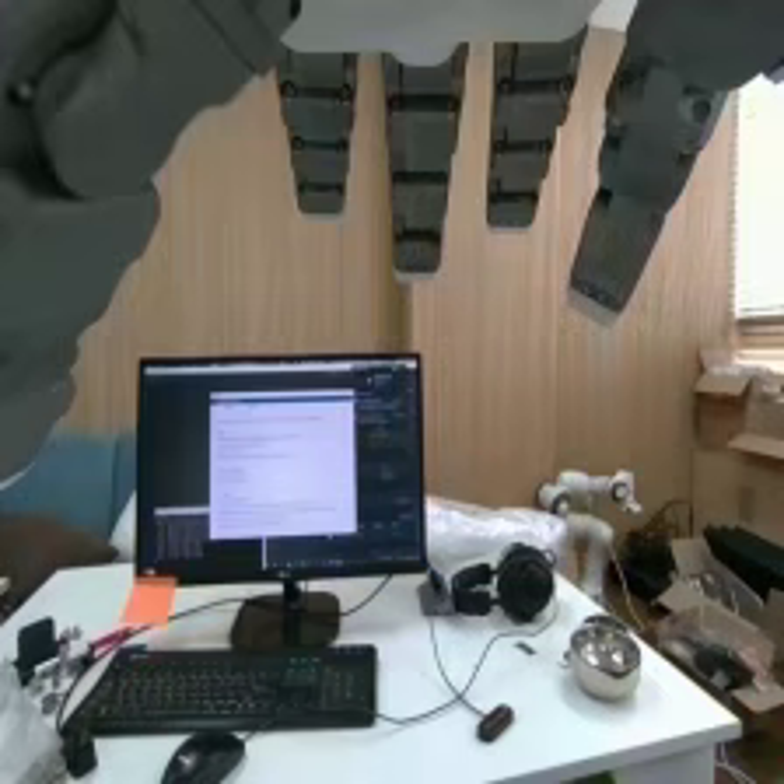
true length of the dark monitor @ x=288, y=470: 53.6cm
